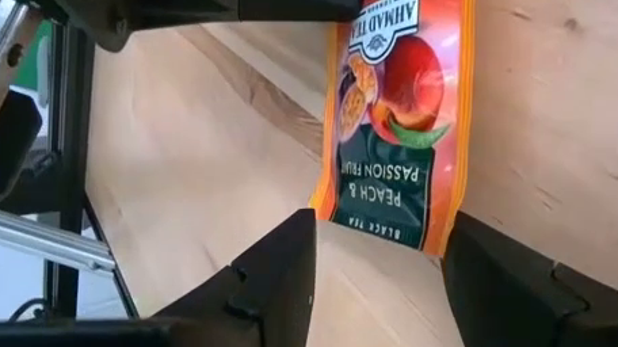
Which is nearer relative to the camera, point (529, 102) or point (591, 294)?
point (591, 294)

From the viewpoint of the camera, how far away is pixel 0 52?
4.80 inches

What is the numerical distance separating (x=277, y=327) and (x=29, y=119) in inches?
4.63

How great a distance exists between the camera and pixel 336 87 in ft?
0.407

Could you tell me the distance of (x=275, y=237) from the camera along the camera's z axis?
0.088m

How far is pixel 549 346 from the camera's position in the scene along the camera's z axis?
0.194ft

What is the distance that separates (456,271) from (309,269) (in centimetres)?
3.1

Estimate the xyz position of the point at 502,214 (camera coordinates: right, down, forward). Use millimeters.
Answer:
(41, 9, 90)

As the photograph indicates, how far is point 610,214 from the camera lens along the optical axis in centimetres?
7.4

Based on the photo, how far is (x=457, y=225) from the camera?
9.3cm

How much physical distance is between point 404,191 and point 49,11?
109 millimetres

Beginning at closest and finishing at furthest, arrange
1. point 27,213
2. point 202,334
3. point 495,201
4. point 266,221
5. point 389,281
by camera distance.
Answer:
point 202,334 < point 495,201 < point 389,281 < point 266,221 < point 27,213

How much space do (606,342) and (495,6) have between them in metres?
0.065

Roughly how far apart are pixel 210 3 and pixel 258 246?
0.246 ft

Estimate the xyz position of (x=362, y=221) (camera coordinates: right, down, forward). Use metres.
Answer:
(0.014, 0.013, 0.116)

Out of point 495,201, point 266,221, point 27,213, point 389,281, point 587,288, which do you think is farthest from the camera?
point 27,213

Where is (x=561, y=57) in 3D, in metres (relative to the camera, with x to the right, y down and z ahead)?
(0.047, -0.022, 0.077)

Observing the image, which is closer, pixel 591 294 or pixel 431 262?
pixel 591 294

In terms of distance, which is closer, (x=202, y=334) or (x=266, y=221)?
(x=202, y=334)

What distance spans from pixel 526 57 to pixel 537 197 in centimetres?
2.8

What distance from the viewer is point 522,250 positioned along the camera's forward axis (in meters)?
0.078

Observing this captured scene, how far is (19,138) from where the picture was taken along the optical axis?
0.141m

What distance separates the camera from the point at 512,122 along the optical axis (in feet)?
0.282
